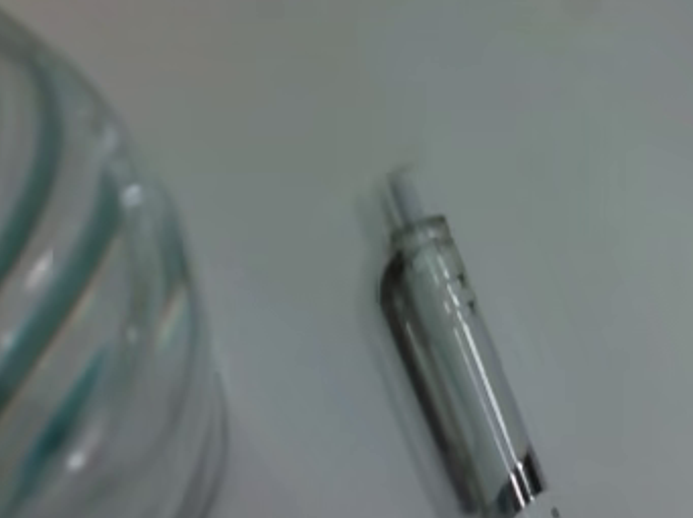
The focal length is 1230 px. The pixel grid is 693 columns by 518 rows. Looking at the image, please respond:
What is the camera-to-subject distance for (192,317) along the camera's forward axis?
0.707 ft

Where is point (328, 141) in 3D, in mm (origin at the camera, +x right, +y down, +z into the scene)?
(-3, -22, 227)

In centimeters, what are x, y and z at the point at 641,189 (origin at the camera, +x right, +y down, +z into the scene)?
(5.4, -1.3, 22.8)

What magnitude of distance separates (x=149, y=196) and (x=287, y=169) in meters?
0.025

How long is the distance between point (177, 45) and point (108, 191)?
0.032m

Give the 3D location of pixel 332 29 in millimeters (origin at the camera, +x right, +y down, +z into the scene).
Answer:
(-3, -44, 233)

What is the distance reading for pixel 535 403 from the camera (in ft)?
0.711

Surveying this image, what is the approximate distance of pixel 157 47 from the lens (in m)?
0.230

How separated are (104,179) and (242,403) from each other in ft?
0.153

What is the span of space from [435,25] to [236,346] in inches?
2.84

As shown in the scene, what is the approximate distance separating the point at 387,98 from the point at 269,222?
3.3 centimetres

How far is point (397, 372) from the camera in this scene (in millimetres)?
216

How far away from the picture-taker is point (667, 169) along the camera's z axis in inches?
9.03

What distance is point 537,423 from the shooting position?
0.708ft

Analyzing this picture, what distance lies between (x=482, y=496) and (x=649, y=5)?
100mm

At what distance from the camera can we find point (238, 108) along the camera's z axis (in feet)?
0.747

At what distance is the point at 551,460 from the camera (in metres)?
0.214

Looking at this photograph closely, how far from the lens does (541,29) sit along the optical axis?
0.772ft
